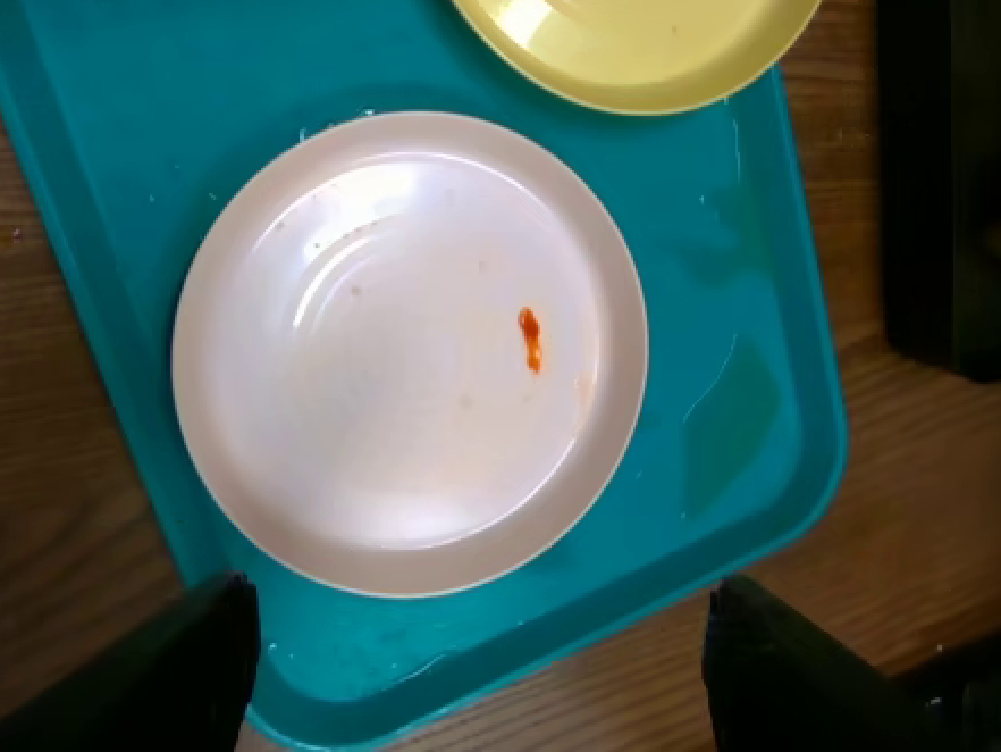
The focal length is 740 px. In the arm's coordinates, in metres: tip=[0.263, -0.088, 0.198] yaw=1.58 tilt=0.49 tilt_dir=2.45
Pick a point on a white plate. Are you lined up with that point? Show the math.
White plate: at (405, 460)
Spot straight below the gripper: (306, 389)
Offset right in the picture: about 0.039 m
Offset up in the picture: about -0.030 m
Picture right, in the arm's axes = (cos(yaw), sin(yaw)) = (cos(1.58), sin(1.58)) = (-0.009, 1.000)
Picture up, in the arm's axes = (-sin(yaw), cos(yaw)) = (-1.000, -0.009)
Move = offset right * picture right + offset up * picture up = 0.039 * (-0.009, 1.000) + (-0.030) * (-1.000, -0.009) = (0.030, 0.039) m
New position = tip + move = (0.263, -0.088) + (0.030, 0.039) = (0.293, -0.049) m
Length of the move = sqrt(0.030^2 + 0.039^2) = 0.049 m
Lined up (within 0.02 m)? 0.049 >= 0.02, so no
